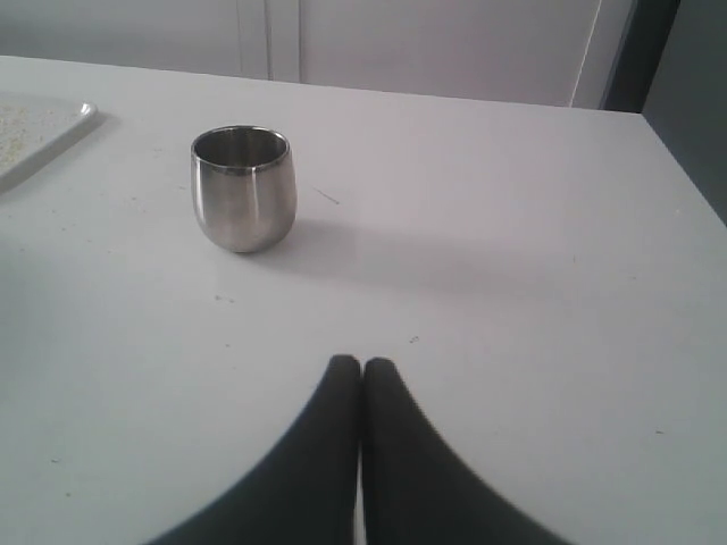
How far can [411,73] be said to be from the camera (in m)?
1.078

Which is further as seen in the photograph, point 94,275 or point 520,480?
point 94,275

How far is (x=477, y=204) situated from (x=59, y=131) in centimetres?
41.1

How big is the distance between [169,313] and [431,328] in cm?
17.5

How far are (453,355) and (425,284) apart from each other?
0.066 meters

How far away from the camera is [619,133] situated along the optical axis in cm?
62.1

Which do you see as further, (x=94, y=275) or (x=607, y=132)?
(x=607, y=132)

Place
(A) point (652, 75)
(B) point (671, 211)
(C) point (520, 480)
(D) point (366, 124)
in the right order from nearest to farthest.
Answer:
(C) point (520, 480) < (B) point (671, 211) < (D) point (366, 124) < (A) point (652, 75)

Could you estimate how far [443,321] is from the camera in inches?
14.96

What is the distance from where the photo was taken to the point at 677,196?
1.686 feet

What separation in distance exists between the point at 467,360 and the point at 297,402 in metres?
0.111

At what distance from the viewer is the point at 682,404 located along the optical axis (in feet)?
1.071

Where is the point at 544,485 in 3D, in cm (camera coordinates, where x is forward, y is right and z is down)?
(29.1, 9.4, 12.1)

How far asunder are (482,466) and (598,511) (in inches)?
2.29

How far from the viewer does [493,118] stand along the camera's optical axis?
640 millimetres

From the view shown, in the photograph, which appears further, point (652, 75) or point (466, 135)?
point (652, 75)

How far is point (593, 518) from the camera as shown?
0.276 meters

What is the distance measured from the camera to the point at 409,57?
1064 mm

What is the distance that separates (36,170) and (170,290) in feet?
0.700

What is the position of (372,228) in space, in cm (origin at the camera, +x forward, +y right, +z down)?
(45.3, 0.8, -1.7)

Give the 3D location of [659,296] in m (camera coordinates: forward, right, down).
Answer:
(0.402, 0.211, 0.033)

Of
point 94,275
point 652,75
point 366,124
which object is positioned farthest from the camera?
point 652,75

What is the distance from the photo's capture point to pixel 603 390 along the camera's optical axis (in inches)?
13.37
